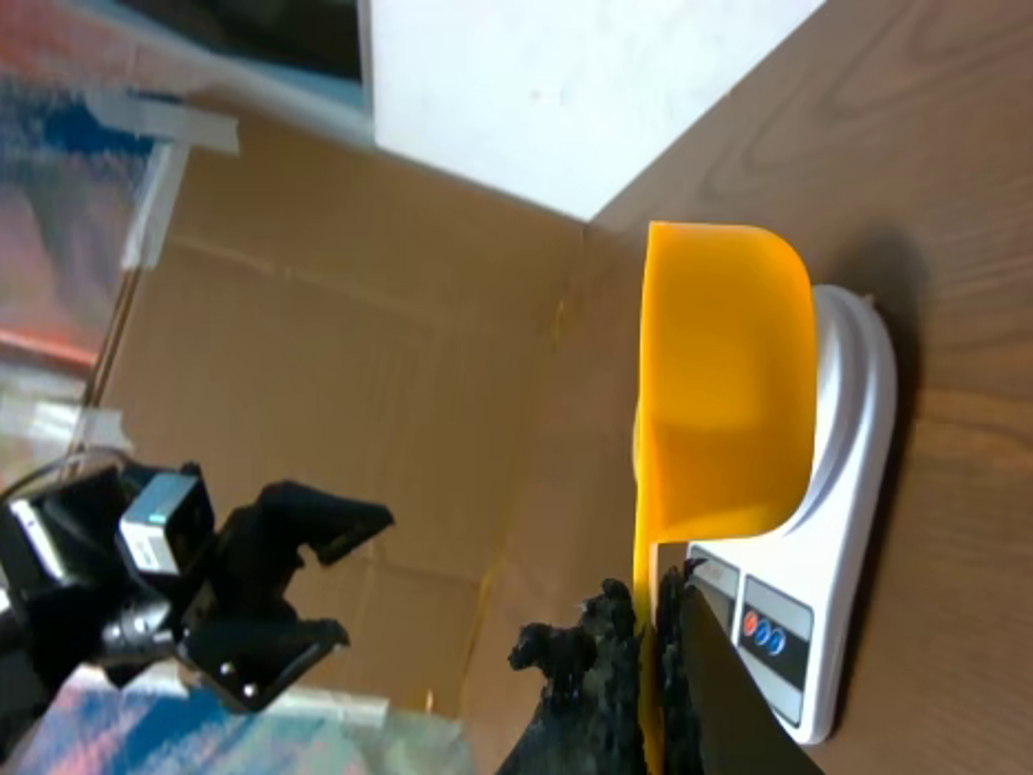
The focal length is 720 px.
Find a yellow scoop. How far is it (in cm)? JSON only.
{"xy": [725, 438], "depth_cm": 10.2}
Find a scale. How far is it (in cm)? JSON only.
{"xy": [778, 577], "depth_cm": 35.5}
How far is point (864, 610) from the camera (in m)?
0.325
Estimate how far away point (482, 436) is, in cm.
111.5
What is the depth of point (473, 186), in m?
1.127
